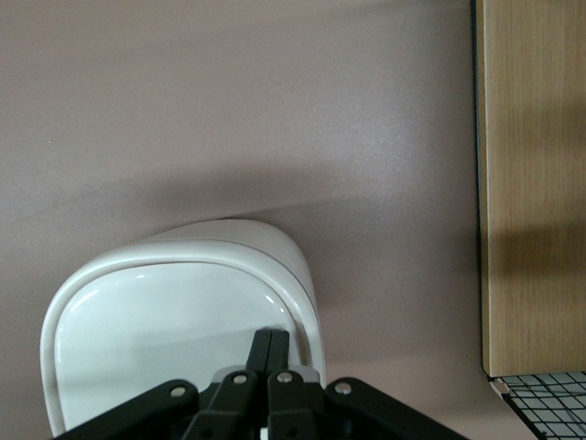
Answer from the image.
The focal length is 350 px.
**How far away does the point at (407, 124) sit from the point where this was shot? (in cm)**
27.3 cm

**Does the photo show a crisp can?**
No

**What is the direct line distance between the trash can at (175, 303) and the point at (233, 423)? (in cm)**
7.8 cm

